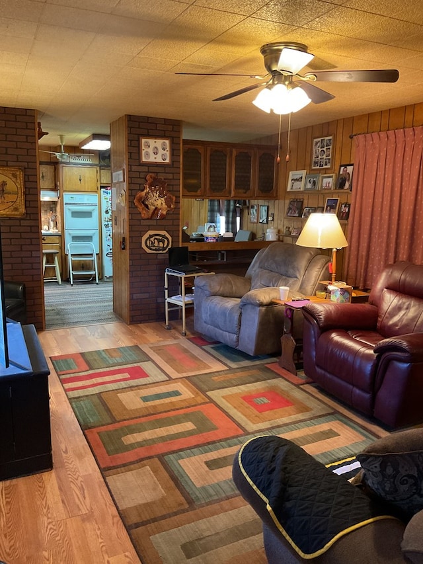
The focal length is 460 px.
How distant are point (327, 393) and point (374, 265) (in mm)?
1568

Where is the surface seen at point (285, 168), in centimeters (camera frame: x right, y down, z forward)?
(95, -146, 586)

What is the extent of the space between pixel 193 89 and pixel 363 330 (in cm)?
236

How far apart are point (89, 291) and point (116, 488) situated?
5.29 meters

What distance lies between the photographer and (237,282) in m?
4.87

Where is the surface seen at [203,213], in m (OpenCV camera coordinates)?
(-0.14, -1.28, 8.58)

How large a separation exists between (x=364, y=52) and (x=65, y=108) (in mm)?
3124

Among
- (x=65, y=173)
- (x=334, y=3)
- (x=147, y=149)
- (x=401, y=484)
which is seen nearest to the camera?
(x=401, y=484)

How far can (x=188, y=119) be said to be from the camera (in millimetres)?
5156

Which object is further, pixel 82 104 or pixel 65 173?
pixel 65 173

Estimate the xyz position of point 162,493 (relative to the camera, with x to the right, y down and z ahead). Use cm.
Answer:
(-25, 106, 229)

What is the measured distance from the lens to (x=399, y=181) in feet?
13.6

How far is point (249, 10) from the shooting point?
2164 millimetres

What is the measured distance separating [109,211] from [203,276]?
4.09 m

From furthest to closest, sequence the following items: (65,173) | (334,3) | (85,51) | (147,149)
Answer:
1. (65,173)
2. (147,149)
3. (85,51)
4. (334,3)

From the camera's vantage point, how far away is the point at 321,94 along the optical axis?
2719mm

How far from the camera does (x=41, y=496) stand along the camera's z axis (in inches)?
88.7

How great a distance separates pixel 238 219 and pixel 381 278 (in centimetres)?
387

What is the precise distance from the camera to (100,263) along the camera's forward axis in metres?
8.38

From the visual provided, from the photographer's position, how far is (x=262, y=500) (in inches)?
50.5

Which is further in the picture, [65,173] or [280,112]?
[65,173]

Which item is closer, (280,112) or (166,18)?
(166,18)

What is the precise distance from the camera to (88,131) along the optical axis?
6320mm
